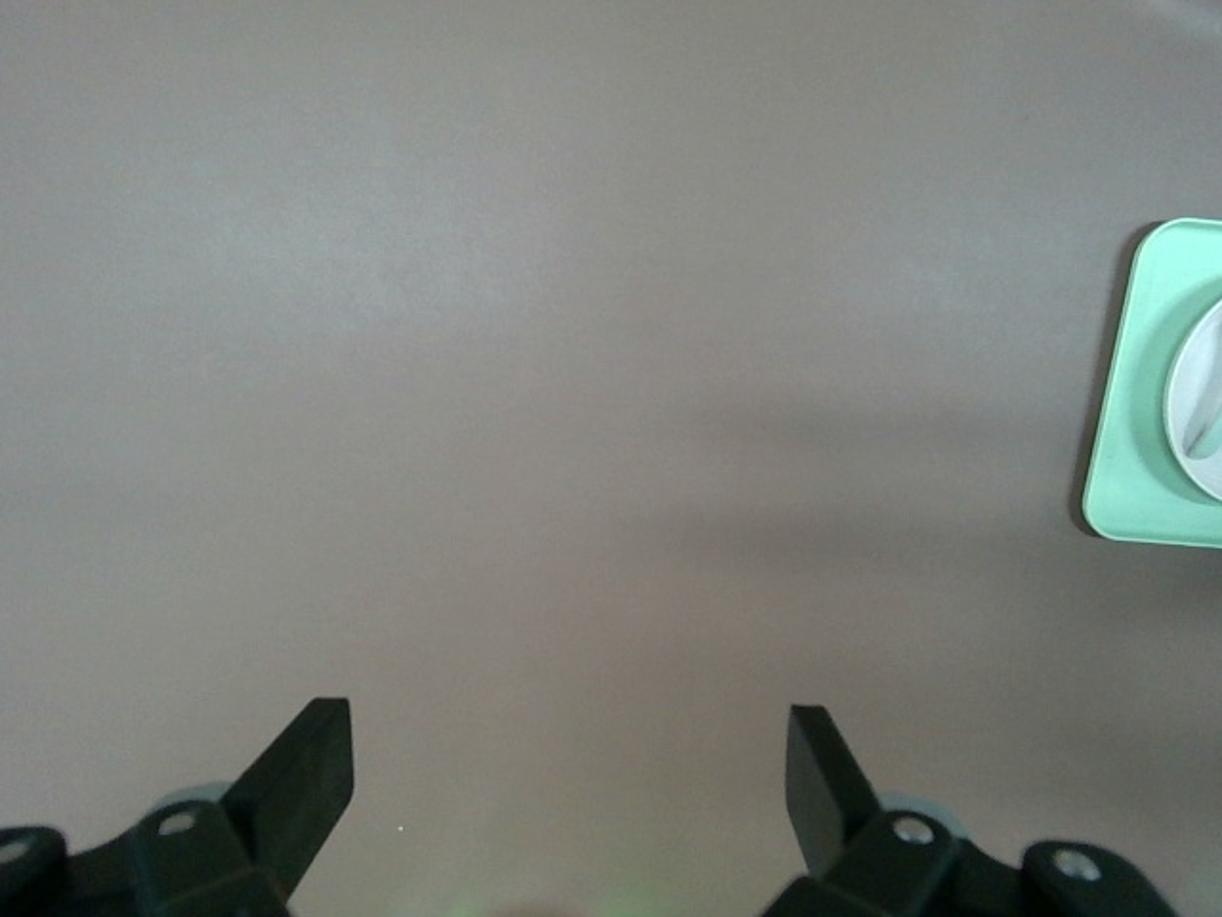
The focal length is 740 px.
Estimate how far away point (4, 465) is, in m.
0.605
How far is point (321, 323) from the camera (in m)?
0.592
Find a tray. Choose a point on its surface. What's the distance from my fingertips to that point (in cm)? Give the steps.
Where the fingertips would meet: pixel (570, 746), depth ≈ 16.4 cm
Tray: pixel (1137, 383), depth ≈ 61.2 cm
Ahead = object depth - fingertip depth = 61.2 - 16.4 = 44.8 cm
Right of the fingertips ≈ 44.4 cm
Down from the fingertips ≈ -13.2 cm
Straight-line distance = √(ahead² + right² + down²) = √(44.8² + 44.4² + (-13.2)²) = 64.4 cm
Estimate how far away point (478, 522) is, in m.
0.625
